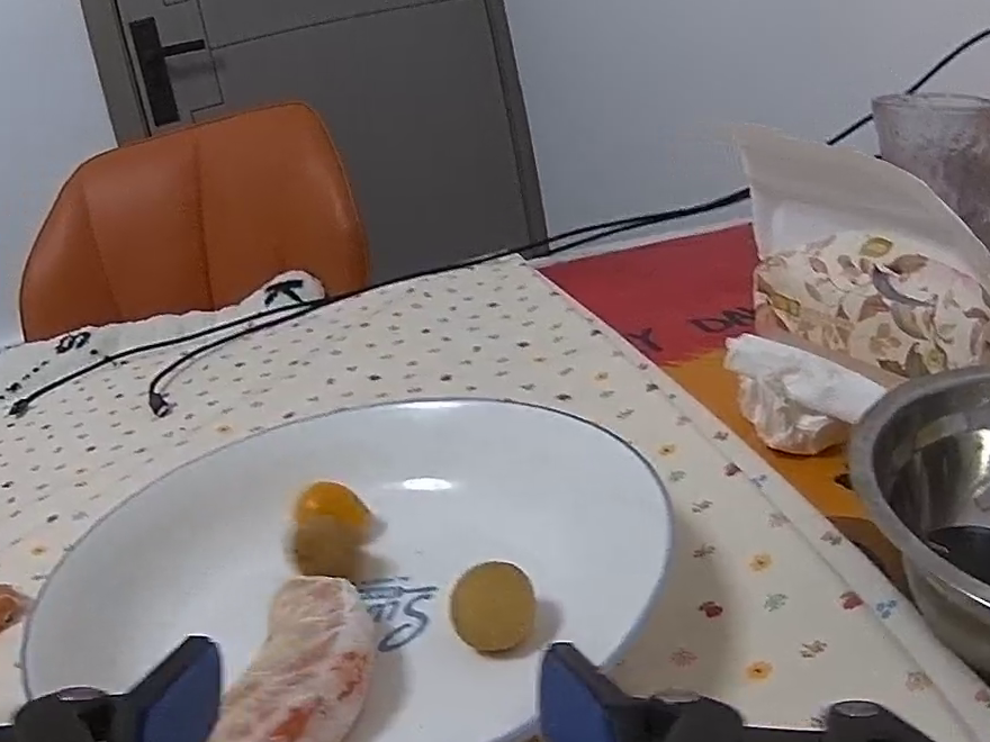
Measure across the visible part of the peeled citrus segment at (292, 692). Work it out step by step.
True span: about 3.5 cm
Edges: (246, 669), (356, 724)
Span in pixels = sqrt((356 - 246)^2 + (724 - 669)^2) = 123 px
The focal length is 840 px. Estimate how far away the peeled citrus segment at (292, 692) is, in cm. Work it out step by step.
Depth = focal length * true span / span in pixels = 840 * 3.5 / 123 = 23.9 cm
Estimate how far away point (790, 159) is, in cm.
33.1
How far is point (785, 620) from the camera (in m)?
0.232
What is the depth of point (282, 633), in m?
0.246
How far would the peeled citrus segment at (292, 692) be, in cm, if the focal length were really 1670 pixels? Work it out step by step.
Depth = focal length * true span / span in pixels = 1670 * 3.5 / 123 = 47.5 cm
